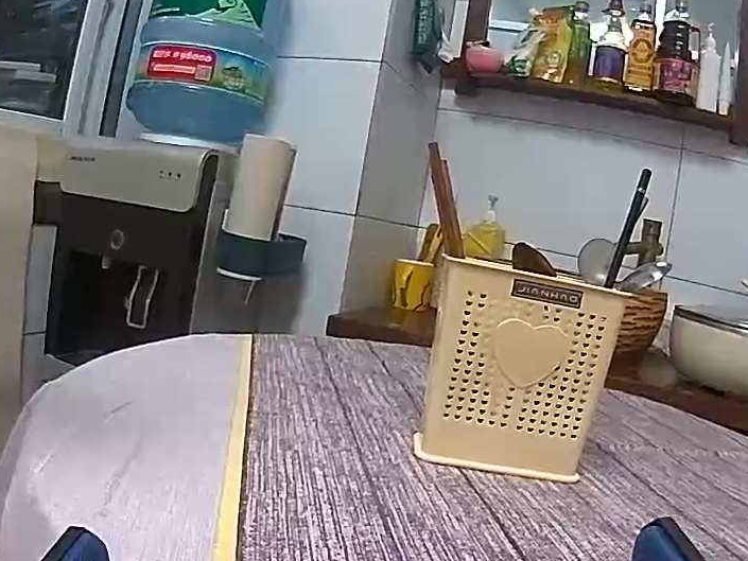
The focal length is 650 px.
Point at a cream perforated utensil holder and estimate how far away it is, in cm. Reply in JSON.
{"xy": [525, 346], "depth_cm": 47.0}
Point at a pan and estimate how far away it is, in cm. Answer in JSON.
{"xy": [743, 355], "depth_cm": 92.4}
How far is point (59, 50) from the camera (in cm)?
108.0
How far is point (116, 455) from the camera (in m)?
0.39
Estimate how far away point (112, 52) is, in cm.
115.7
